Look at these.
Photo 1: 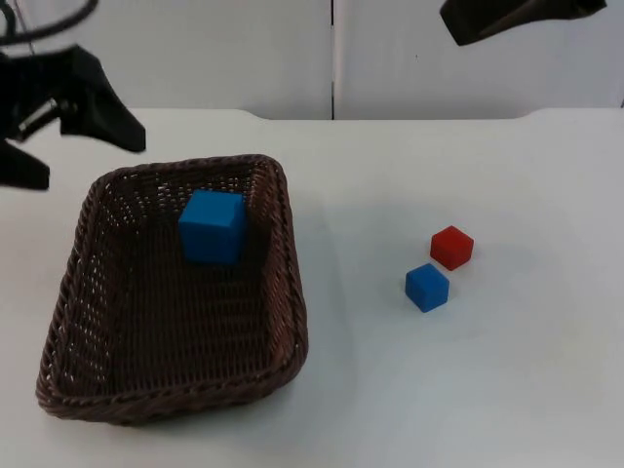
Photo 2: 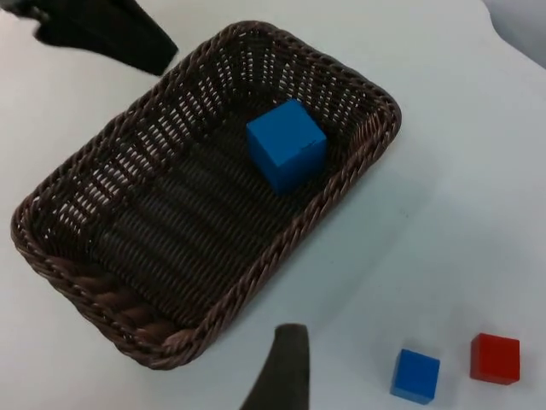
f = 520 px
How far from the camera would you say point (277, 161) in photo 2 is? It's roughly 41.8 centimetres from the lens.
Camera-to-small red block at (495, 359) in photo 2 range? Depth: 38.5 centimetres.
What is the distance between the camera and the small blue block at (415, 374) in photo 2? 38.0 centimetres from the camera.
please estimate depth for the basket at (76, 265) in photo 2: I'd say 41.2 centimetres.
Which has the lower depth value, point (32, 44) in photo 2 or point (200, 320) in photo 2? Going with point (200, 320) in photo 2.
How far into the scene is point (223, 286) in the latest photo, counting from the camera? Somewhere near 43.4 centimetres.
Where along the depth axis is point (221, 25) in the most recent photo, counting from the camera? The depth is 57.6 centimetres.
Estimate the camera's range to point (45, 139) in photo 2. Around 51.6 centimetres.
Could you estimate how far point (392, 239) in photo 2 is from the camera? 45.9 centimetres.
